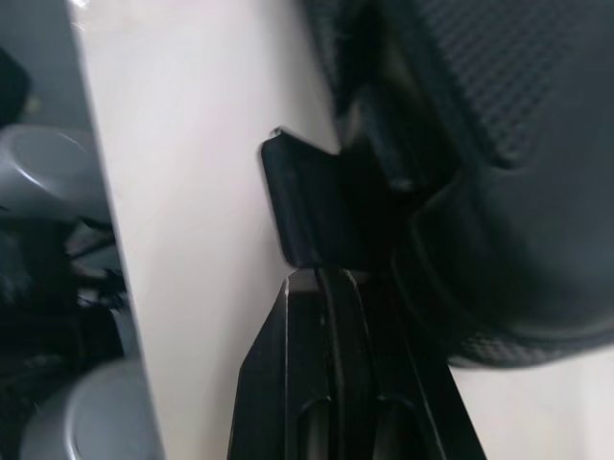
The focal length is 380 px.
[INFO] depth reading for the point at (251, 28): 16 cm
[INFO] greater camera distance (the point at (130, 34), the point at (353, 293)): The point at (130, 34)
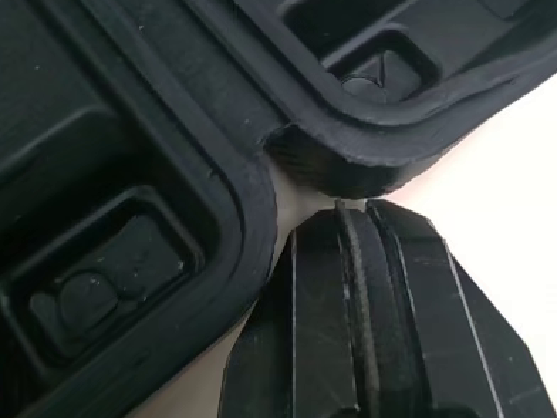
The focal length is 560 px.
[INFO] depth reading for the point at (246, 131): 8 cm
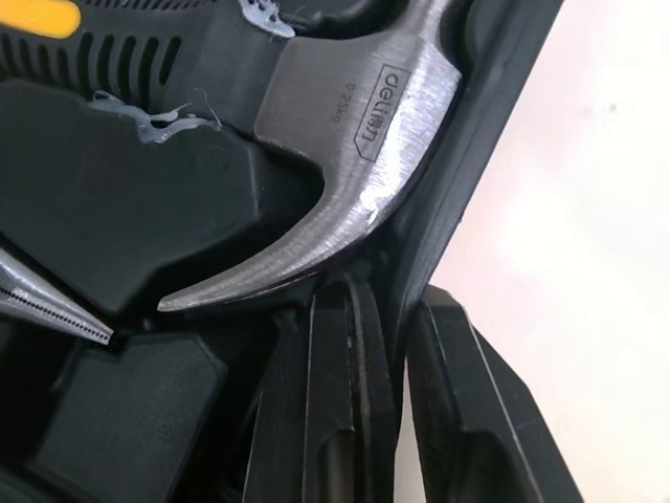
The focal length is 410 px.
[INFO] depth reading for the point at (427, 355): 7 cm
